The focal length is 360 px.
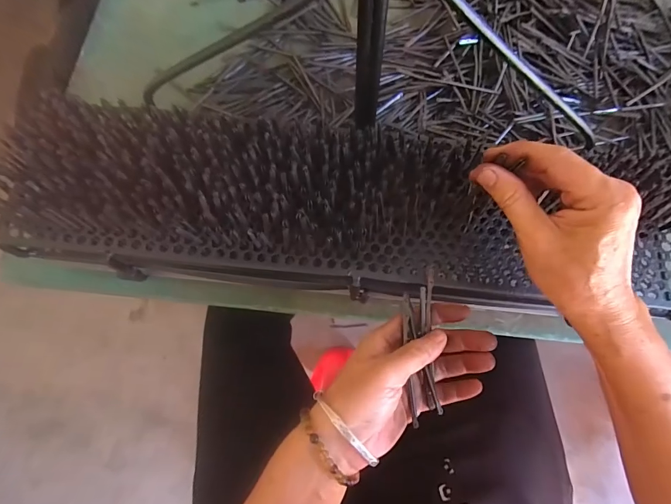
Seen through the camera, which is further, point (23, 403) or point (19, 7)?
point (19, 7)

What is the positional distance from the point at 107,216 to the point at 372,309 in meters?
0.250

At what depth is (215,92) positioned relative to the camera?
456mm

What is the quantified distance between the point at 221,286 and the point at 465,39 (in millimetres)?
420

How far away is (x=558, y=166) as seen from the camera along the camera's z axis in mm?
200

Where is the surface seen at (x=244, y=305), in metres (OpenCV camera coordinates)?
(-0.093, 0.055, 0.383)

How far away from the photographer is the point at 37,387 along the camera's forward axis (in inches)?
35.65

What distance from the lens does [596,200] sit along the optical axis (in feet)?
0.623

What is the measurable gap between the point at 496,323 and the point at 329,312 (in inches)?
6.91

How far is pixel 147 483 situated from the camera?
883mm

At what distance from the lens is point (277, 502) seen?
0.782ft

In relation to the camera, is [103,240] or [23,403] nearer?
[103,240]

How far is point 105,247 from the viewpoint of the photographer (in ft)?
1.042

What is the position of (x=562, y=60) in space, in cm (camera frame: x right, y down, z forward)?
(28.5, -23.9, 42.8)

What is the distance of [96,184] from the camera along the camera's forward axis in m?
0.298

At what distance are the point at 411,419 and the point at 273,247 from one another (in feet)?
0.583

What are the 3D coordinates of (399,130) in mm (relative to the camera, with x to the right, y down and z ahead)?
(77, -143, 419)

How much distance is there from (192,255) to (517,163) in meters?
0.258

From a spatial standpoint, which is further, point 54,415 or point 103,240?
point 54,415

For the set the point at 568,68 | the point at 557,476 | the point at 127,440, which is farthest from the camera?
the point at 127,440

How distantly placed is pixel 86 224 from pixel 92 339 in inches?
32.15

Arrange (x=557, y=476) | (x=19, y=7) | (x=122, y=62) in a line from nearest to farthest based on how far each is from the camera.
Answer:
(x=557, y=476) → (x=122, y=62) → (x=19, y=7)

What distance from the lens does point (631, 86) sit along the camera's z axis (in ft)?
1.378
